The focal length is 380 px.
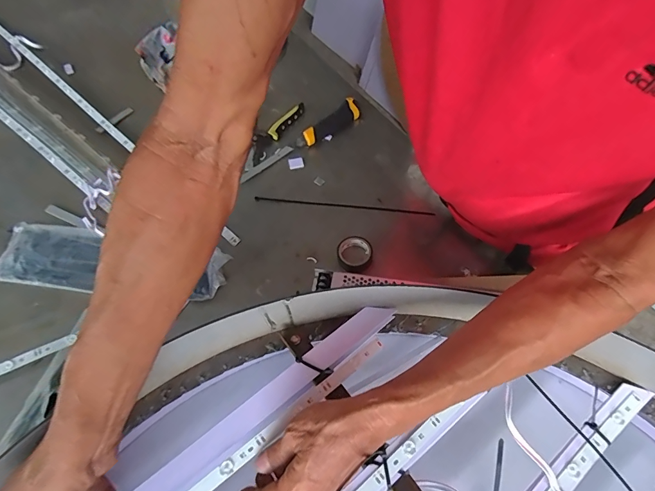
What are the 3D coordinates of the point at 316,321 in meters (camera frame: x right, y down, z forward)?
(-0.011, 0.091, 0.452)

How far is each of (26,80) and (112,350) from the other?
80.4 cm

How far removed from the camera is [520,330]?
293mm

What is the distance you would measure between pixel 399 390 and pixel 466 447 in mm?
226

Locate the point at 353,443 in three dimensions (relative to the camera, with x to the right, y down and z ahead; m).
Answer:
(0.022, 0.160, 0.299)

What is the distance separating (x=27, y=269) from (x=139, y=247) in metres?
0.418

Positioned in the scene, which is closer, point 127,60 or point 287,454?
point 287,454

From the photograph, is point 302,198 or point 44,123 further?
point 44,123

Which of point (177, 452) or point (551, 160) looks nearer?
point (551, 160)

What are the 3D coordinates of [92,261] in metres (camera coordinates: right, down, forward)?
(-0.341, 0.026, 0.589)

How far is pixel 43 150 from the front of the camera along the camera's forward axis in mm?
719

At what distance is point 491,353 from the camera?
0.969ft

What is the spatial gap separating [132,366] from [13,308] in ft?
1.279

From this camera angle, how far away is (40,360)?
515 mm

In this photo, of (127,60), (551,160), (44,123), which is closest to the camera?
(551,160)

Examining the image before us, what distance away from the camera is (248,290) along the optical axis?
572 millimetres

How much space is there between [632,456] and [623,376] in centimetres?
11.7

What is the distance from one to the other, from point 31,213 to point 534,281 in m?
0.740

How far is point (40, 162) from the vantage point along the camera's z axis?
710 mm

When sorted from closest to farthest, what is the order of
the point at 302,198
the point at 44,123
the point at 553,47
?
the point at 553,47
the point at 302,198
the point at 44,123

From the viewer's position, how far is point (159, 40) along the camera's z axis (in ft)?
2.774

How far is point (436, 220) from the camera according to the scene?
621 millimetres

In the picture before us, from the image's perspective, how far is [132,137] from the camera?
0.761m
